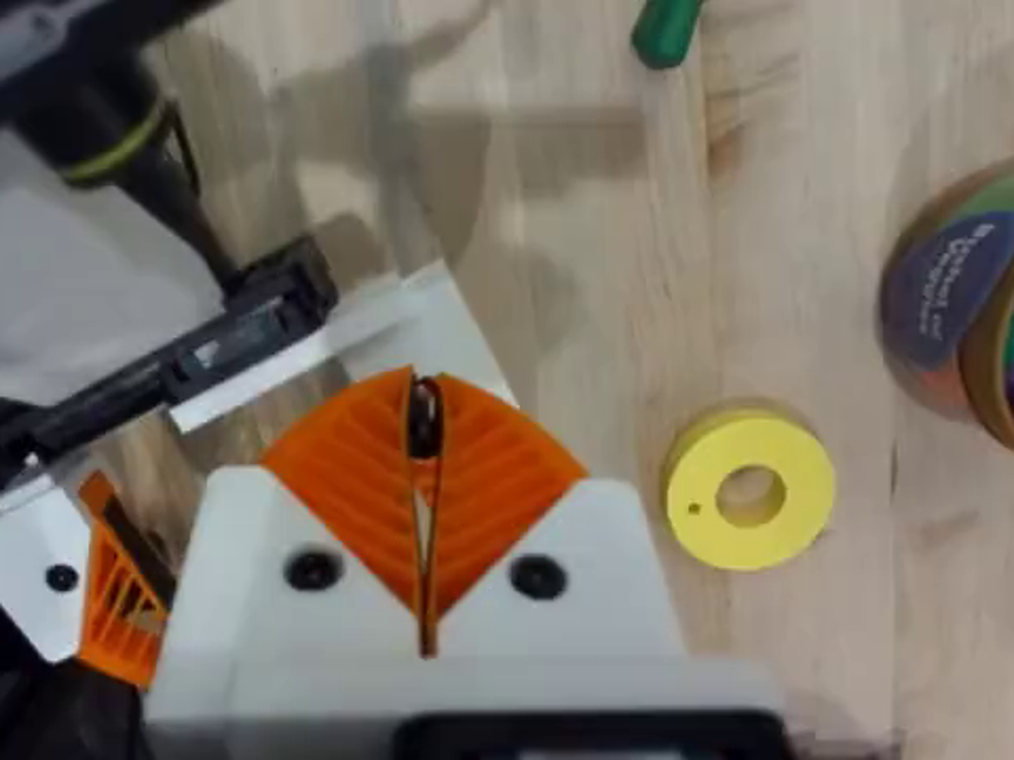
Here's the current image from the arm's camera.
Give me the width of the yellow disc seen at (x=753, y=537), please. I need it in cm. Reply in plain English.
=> The physical width of the yellow disc seen at (x=753, y=537) comes out to 9 cm.
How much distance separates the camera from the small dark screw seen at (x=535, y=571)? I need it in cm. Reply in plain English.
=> The small dark screw seen at (x=535, y=571) has a depth from the camera of 13 cm.
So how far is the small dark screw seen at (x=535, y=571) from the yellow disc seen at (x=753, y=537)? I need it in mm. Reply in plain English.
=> The distance separating the small dark screw seen at (x=535, y=571) and the yellow disc seen at (x=753, y=537) is roughly 331 mm.
